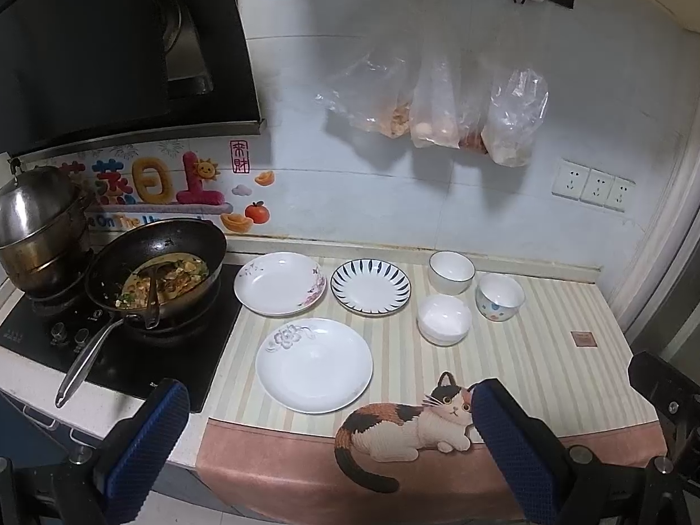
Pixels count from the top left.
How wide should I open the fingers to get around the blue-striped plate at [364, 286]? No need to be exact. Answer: 0.19 m
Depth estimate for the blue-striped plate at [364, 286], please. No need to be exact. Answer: 0.80 m
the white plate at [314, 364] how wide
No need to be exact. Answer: 0.22 m
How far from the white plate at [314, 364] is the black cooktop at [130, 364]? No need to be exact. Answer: 0.38 m
